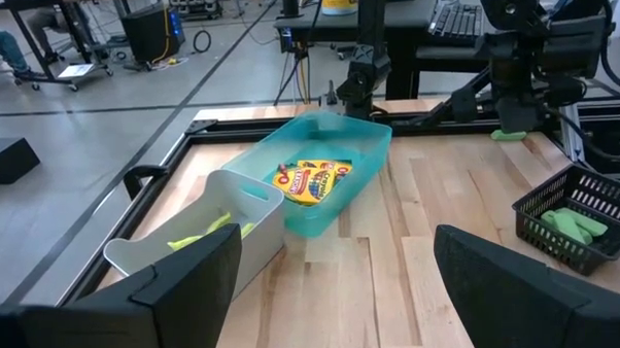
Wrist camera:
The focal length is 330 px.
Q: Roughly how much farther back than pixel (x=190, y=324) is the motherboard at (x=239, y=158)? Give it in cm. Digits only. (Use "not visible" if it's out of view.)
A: not visible
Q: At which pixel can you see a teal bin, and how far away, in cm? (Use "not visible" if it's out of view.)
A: (x=330, y=160), 59.8 cm
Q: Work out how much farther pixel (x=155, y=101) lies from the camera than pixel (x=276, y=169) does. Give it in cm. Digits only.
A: 249.2
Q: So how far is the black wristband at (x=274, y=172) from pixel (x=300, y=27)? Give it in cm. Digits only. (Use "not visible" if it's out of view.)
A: not visible
